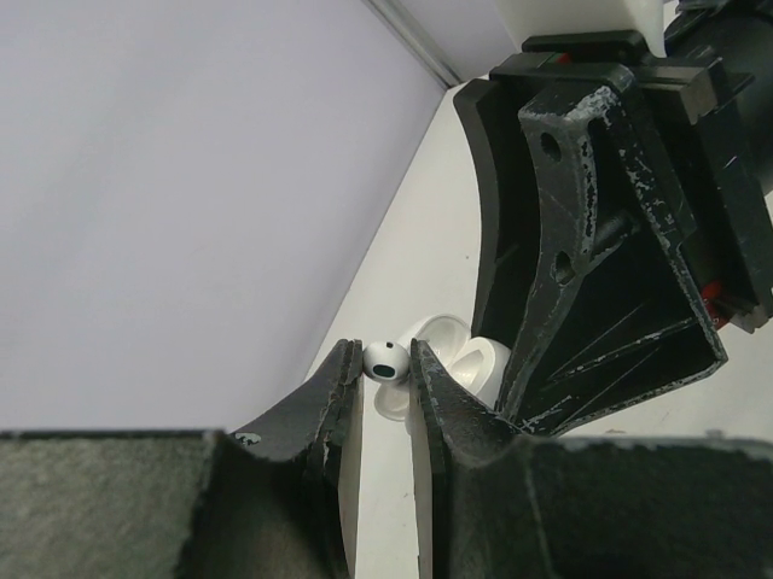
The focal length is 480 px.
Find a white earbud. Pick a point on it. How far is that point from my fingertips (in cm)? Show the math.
Where the fingertips would meet: at (387, 351), depth ≈ 14.9 cm
White earbud: at (384, 358), depth ≈ 14.3 cm
Ahead = object depth - fingertip depth = 14.3 - 14.9 = -0.6 cm
Right of the fingertips ≈ -0.1 cm
Down from the fingertips ≈ 0.1 cm
Distance = √(ahead² + right² + down²) = √((-0.6)² + (-0.1)² + 0.1²) = 0.6 cm
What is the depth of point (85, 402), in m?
0.583
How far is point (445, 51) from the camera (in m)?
0.814
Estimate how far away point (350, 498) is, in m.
0.118
